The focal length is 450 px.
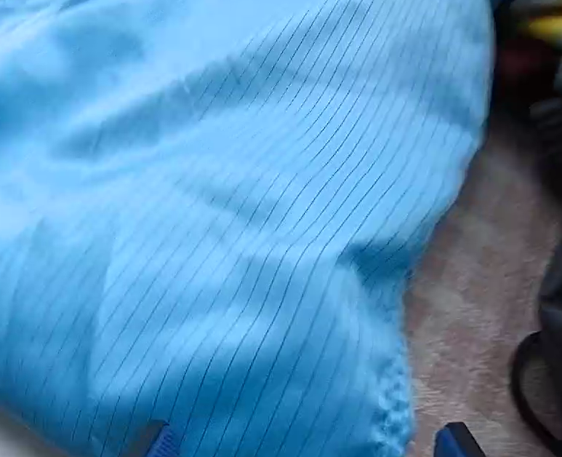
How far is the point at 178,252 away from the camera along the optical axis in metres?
0.128

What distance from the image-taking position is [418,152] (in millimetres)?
155

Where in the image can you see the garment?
[157, 151]

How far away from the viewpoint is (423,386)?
147 millimetres

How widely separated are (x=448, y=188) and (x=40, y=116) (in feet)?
0.604

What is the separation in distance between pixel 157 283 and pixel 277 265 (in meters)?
0.034

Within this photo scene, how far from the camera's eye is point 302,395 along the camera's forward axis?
0.352ft

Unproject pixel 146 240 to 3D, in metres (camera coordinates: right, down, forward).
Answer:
(-0.040, 0.003, 0.131)

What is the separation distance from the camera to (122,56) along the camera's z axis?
0.207 m

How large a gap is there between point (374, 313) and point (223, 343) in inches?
1.75

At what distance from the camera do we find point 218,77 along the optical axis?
6.89 inches

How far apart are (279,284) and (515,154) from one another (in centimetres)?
15.2

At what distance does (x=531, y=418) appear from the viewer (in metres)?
0.137

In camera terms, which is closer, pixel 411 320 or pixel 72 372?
pixel 72 372

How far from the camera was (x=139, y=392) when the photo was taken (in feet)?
0.358

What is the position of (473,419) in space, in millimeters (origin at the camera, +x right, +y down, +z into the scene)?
(70, 67, 140)

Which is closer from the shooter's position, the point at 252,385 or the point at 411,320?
the point at 252,385

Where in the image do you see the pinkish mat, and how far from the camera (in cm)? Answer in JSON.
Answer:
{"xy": [462, 333], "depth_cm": 15.6}
